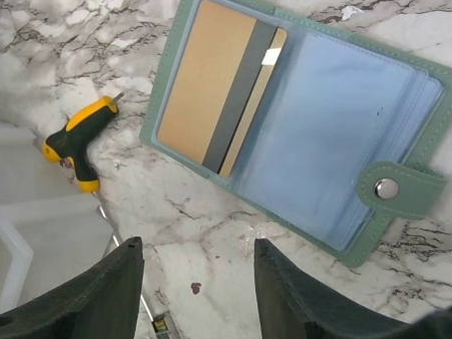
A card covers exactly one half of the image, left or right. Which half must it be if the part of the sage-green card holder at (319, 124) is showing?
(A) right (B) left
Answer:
B
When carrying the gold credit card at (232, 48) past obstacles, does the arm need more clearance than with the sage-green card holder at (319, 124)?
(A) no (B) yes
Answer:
A
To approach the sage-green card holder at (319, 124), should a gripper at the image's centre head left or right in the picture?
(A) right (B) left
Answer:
A
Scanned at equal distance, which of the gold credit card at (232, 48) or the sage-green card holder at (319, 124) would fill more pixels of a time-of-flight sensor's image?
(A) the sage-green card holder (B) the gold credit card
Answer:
A
